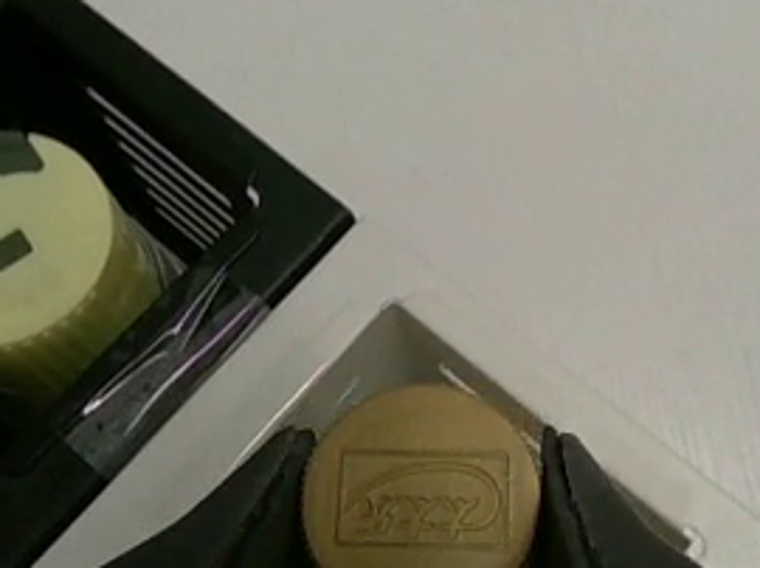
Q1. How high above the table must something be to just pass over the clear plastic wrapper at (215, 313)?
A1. About 129 mm.

